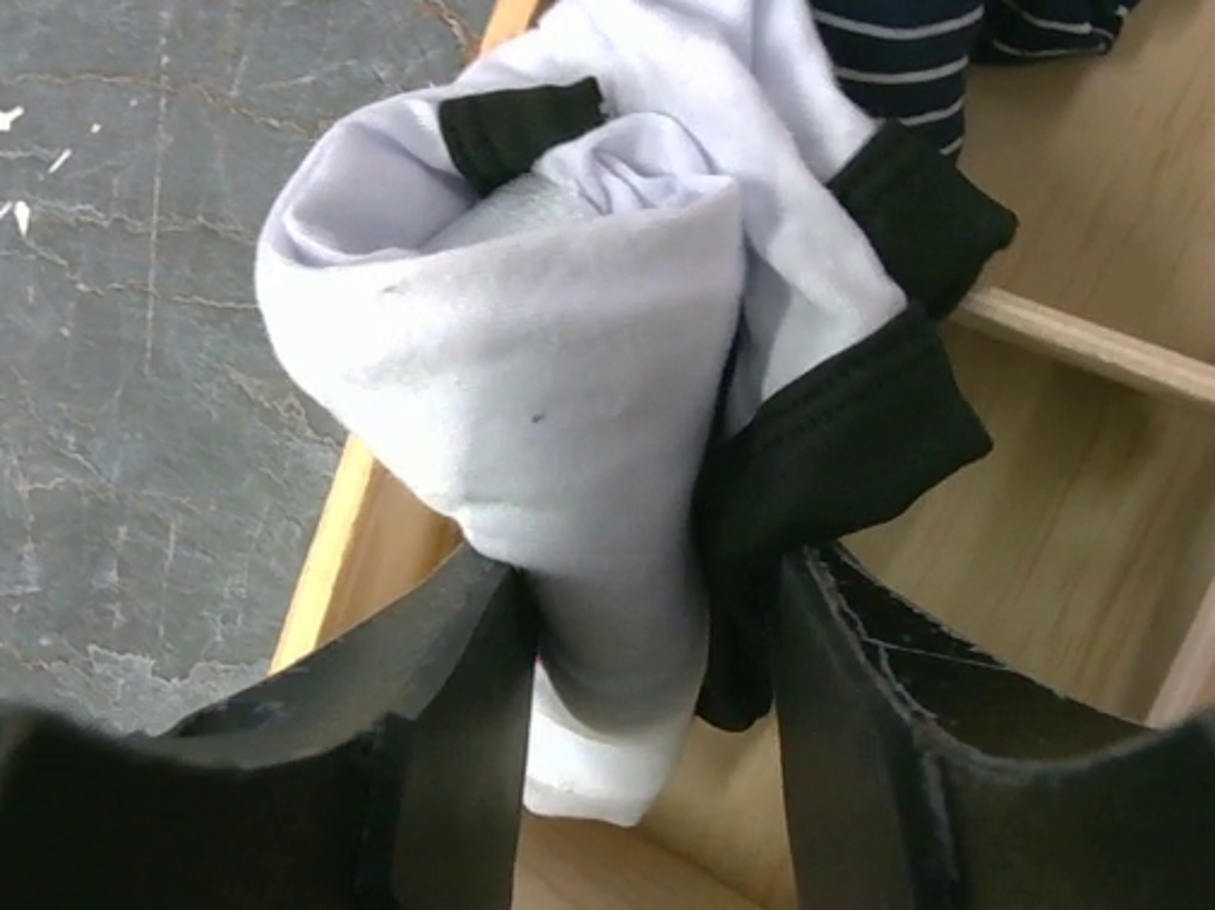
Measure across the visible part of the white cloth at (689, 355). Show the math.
Real span ~ 5.6 cm
Opposite edges: (426, 503), (873, 254)
Span in the image = sqrt((873 - 426)**2 + (503 - 254)**2) = 512 px
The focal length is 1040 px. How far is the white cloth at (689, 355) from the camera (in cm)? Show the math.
Distance = focal length * real span / span in the image = 1040 * 5.6 / 512 = 11.4 cm
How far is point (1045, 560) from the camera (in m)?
0.161
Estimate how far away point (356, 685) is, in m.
0.083
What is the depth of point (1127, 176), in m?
0.157
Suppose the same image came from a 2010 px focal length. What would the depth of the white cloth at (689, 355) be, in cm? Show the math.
Distance = focal length * real span / span in the image = 2010 * 5.6 / 512 = 22.0 cm
